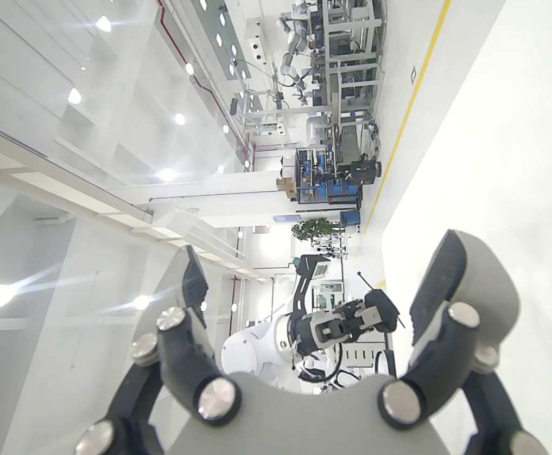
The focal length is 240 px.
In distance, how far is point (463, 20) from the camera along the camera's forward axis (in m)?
1.350

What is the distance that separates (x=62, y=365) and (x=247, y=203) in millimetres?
3882

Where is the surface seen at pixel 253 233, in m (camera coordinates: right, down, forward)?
(-0.588, 0.187, 7.493)

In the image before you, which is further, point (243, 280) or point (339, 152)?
point (243, 280)

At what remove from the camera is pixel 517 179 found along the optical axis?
0.212m

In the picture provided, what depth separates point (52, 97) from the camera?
360.6 cm

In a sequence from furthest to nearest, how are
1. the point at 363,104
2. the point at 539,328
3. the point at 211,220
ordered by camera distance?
the point at 211,220, the point at 363,104, the point at 539,328

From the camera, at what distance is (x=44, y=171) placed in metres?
3.381

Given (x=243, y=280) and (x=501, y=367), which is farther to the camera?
(x=243, y=280)

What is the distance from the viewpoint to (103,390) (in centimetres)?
447.8

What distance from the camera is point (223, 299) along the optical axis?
733.4 cm

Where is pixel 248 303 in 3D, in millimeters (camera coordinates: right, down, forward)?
(-759, 2302, 7481)

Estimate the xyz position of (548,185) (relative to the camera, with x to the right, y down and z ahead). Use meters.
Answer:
(0.238, -0.037, 0.178)

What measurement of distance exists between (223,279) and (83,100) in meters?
4.991

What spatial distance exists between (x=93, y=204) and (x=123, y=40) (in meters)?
2.719

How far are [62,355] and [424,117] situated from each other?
5.595 meters

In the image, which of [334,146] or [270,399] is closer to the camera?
[270,399]

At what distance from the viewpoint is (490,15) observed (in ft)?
3.653

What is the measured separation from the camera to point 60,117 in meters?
3.680

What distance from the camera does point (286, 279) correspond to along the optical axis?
281.42 inches

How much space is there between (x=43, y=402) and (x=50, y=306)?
1.300 m

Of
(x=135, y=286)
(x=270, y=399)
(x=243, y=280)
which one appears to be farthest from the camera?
(x=243, y=280)

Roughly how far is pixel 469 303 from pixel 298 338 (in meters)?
0.327
